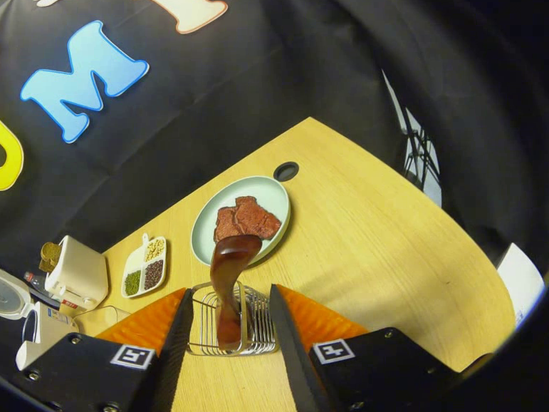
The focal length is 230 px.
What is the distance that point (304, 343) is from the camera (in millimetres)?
85

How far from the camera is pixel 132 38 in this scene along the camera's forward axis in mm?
343

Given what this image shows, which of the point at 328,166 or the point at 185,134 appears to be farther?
the point at 185,134

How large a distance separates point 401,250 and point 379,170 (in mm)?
153

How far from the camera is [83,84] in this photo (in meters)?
0.362

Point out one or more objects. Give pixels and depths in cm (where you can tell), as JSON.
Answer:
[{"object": "wire holder", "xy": [232, 322]}, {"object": "wooden spoon", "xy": [228, 276], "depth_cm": 13.1}]

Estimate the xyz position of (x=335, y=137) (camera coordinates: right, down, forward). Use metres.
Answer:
(0.127, -0.151, 0.433)

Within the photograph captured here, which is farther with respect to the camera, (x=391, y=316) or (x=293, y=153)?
(x=293, y=153)

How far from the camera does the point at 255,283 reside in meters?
0.313

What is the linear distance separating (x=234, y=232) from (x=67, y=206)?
62.5 cm

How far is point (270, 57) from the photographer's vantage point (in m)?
0.486

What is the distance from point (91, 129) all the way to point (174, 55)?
32.9cm

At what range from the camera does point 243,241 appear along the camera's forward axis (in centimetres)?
11.9

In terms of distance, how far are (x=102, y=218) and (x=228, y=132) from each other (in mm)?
530

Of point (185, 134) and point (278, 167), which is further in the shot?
point (185, 134)

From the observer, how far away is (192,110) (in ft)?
1.733

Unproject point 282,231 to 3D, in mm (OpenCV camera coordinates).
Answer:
(12, 41, 326)

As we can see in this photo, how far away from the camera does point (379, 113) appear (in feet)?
1.862
